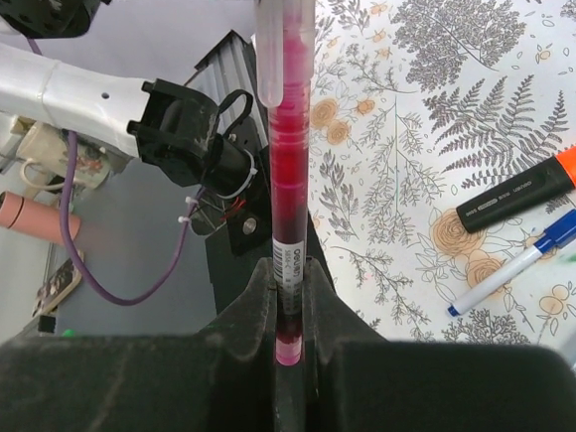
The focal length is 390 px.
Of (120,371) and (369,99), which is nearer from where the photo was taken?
(120,371)

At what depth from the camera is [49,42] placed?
0.598 metres

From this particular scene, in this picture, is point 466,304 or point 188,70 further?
point 188,70

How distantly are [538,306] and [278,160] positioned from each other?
0.232 meters

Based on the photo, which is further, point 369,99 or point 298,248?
point 369,99

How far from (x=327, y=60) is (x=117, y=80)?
0.794ft

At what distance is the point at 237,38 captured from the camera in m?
0.652

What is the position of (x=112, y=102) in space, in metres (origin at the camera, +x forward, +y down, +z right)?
(0.363, -0.105, -0.162)

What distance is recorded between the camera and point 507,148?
0.295 metres

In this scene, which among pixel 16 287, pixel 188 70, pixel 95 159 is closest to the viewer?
pixel 188 70

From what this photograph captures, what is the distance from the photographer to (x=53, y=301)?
68.1 cm

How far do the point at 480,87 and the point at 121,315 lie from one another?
0.520 meters

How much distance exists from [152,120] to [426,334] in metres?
0.305

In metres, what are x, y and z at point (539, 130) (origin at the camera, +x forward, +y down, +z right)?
(0.285, -0.064, 0.188)

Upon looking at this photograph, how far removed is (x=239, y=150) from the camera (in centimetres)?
45.4

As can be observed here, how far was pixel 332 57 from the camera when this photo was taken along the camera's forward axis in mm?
472

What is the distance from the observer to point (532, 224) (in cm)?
26.4

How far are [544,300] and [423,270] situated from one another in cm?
8.3

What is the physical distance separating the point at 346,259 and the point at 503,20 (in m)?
0.255

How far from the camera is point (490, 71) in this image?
0.329 meters

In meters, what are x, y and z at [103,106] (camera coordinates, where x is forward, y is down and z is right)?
(0.360, -0.100, -0.169)

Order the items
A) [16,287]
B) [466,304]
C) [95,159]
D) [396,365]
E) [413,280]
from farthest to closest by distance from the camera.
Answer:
[16,287] → [95,159] → [413,280] → [466,304] → [396,365]

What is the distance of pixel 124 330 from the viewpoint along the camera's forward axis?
1.746 ft
